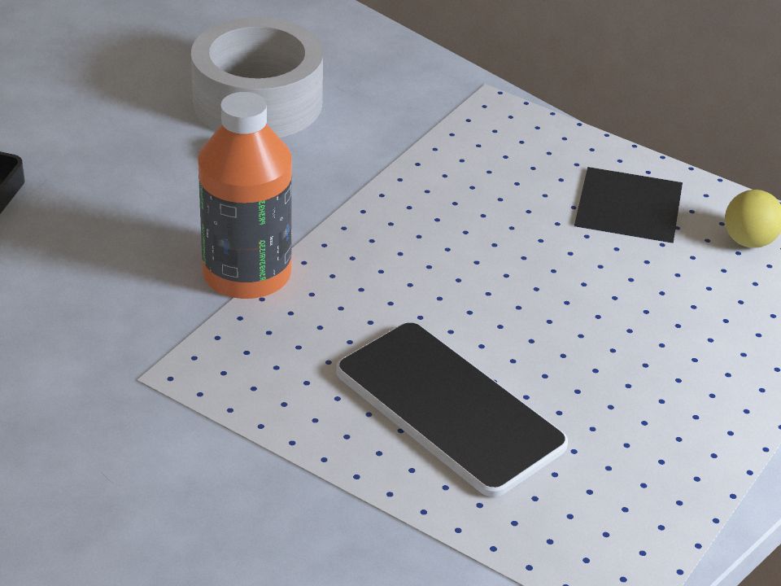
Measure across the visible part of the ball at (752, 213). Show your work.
True size ≈ 4.2 cm
Edge pixels: (752, 190), (752, 247)
Apparent size = 247 − 190 = 57 px
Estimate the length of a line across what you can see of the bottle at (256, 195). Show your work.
True size ≈ 6.2 cm
Edge pixels: (199, 195), (291, 195)
Apparent size = 291 − 199 = 92 px
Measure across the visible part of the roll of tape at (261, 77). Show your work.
True size ≈ 10.2 cm
Edge pixels: (192, 77), (322, 77)
Apparent size = 322 − 192 = 130 px
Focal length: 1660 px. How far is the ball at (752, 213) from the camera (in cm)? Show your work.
Distance from the camera = focal length × true size / apparent size = 1660 × 4.2 / 57 = 122.3 cm
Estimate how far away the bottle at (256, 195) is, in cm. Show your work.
Distance from the camera = focal length × true size / apparent size = 1660 × 6.2 / 92 = 111.9 cm
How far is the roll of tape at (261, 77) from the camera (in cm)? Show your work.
Distance from the camera = focal length × true size / apparent size = 1660 × 10.2 / 130 = 130.2 cm
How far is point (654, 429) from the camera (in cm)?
107.7
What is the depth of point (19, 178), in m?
1.239
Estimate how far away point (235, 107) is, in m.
1.087
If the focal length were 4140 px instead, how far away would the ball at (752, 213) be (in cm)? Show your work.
Distance from the camera = focal length × true size / apparent size = 4140 × 4.2 / 57 = 305.1 cm
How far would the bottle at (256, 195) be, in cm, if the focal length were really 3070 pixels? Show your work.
Distance from the camera = focal length × true size / apparent size = 3070 × 6.2 / 92 = 206.9 cm
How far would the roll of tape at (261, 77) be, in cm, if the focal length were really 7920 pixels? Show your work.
Distance from the camera = focal length × true size / apparent size = 7920 × 10.2 / 130 = 621.4 cm
